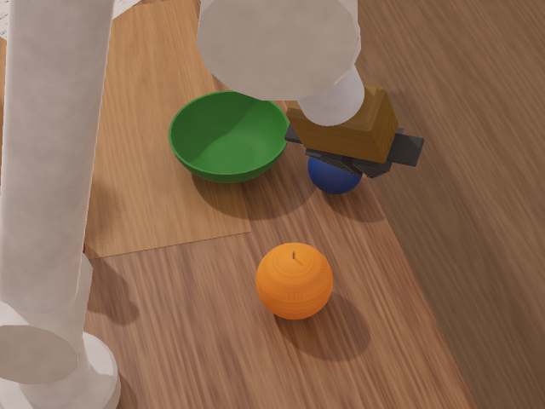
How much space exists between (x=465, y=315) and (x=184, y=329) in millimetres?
1193

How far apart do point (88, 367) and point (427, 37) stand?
1959mm

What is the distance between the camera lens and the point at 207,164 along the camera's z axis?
1.416m

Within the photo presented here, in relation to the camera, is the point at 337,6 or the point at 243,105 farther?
the point at 243,105

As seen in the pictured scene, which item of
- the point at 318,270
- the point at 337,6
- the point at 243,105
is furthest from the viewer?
the point at 243,105

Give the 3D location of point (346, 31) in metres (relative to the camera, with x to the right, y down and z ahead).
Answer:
(0.043, -0.102, 0.677)

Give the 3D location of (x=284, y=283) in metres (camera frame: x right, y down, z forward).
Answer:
(0.013, 0.082, 1.207)

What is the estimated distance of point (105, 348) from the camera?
1.198 metres

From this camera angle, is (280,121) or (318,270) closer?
(318,270)

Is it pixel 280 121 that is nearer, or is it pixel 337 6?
pixel 337 6

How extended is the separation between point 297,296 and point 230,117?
331 mm

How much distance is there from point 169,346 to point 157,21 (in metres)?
0.556

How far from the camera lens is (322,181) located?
134.6 centimetres

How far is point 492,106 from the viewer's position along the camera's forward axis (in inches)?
108.50

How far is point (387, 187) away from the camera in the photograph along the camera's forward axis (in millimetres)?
2588

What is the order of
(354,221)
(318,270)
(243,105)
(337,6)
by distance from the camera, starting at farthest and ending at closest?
(243,105) > (354,221) > (318,270) > (337,6)

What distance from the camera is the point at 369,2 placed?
9.965 ft

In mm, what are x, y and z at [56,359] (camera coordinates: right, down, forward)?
(-199, 142, 1062)

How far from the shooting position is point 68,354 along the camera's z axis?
1.055 meters

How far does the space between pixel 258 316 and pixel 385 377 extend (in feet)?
0.515

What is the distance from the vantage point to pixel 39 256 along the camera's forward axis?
0.977 m

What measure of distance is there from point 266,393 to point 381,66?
1774 millimetres

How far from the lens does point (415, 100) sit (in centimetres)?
277.8
